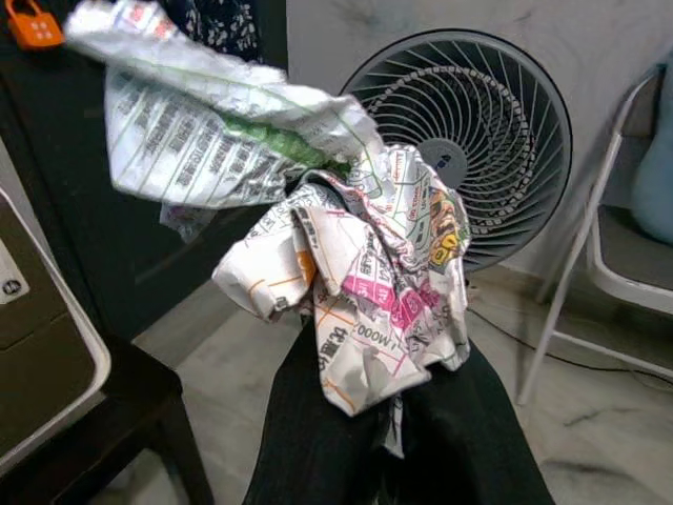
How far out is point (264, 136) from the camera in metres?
0.081

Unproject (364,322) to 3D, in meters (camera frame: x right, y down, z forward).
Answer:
(0.004, 0.011, 0.065)

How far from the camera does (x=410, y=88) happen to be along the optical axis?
446mm

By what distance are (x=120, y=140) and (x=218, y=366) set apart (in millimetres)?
1030

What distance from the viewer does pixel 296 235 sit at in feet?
0.237

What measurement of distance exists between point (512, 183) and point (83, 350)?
46.0 cm

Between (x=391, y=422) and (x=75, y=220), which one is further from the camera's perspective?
(x=75, y=220)

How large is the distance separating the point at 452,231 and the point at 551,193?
435mm

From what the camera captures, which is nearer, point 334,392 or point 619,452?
point 334,392

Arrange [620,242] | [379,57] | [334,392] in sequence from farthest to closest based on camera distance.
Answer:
1. [620,242]
2. [379,57]
3. [334,392]

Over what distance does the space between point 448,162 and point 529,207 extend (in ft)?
0.347

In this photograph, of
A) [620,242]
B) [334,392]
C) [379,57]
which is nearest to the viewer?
[334,392]

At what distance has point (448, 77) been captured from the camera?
0.438 m

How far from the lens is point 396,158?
0.291 feet

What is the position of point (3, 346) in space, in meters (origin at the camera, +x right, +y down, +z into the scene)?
(-0.267, 0.078, 0.341)

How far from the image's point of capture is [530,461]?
0.063 meters

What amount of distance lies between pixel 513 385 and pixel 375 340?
1.073 m

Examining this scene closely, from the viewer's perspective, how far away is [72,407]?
0.390 metres

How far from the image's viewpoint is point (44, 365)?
1.206 ft

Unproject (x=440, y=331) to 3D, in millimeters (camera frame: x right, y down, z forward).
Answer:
(16, 13, 67)

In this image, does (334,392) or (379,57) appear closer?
(334,392)

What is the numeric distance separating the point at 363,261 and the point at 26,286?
1.258ft

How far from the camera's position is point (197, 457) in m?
0.623
